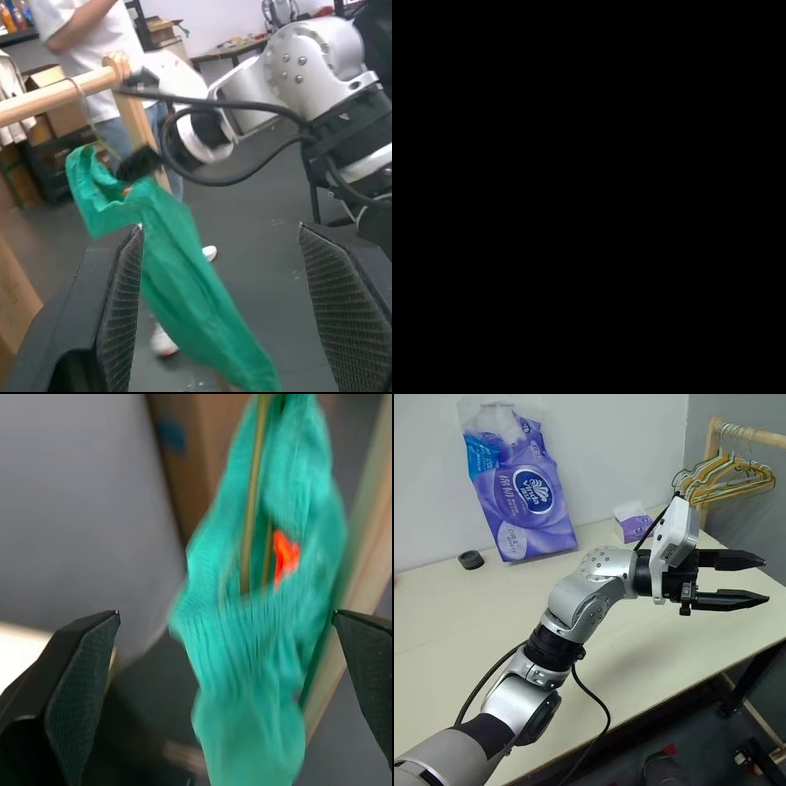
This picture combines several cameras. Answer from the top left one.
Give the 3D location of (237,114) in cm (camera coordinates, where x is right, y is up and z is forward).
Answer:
(3.3, 6.6, 30.4)

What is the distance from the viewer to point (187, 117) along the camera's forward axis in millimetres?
323

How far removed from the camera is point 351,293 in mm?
76

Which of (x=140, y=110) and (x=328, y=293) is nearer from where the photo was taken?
(x=328, y=293)

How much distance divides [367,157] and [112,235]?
220mm

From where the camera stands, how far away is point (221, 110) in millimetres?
306

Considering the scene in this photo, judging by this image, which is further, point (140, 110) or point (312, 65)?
point (140, 110)

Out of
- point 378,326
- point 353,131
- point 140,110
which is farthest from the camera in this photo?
point 140,110

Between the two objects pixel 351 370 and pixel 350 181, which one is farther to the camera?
pixel 350 181

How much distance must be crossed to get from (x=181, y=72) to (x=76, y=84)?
0.209 metres

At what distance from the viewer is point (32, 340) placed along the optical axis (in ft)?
0.203

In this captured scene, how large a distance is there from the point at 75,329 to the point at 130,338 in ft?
0.075

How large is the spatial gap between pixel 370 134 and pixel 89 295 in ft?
0.783

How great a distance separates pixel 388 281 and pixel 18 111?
0.465 metres

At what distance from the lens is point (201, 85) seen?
0.356m

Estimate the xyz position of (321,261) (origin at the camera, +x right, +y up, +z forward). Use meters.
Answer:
(0.031, -0.016, 0.093)

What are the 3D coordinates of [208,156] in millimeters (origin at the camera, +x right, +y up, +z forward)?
(10, 35, 331)

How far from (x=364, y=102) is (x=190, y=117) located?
0.138m

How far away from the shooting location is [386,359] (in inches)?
2.54

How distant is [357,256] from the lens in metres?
0.078

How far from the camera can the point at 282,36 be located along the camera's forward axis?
10.43 inches

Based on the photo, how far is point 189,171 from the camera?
33.8 cm

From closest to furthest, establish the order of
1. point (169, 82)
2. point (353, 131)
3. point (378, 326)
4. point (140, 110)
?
1. point (378, 326)
2. point (353, 131)
3. point (169, 82)
4. point (140, 110)
